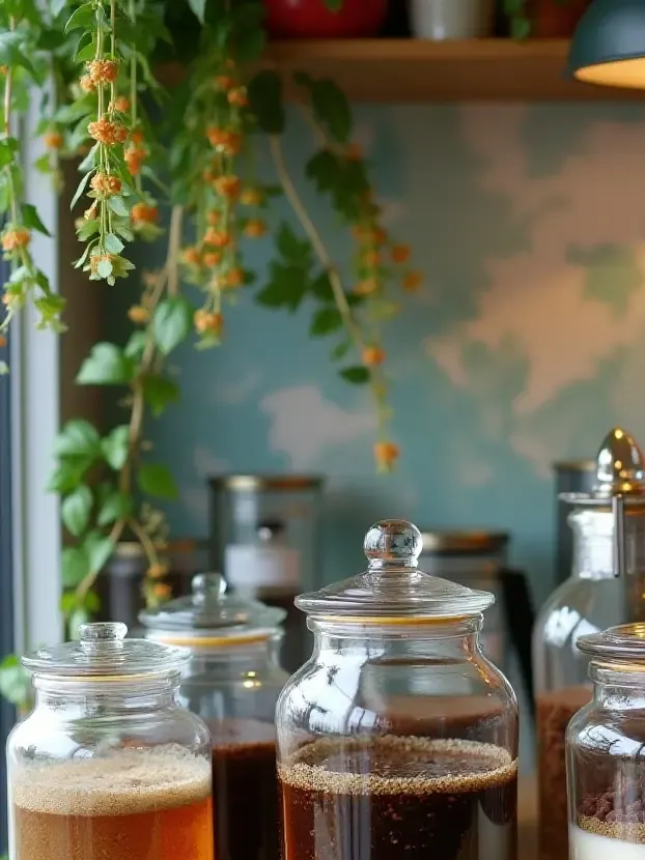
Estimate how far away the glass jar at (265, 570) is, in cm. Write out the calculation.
Endpoints: (290, 474), (290, 672)
Physical size ≈ 23.1 cm
Size in pixels = 672 - 474 = 198 px
Focal length ≈ 1560 px
Depth = focal length * physical size / size in pixels = 1560 * 23.1 / 198 = 182.0 cm
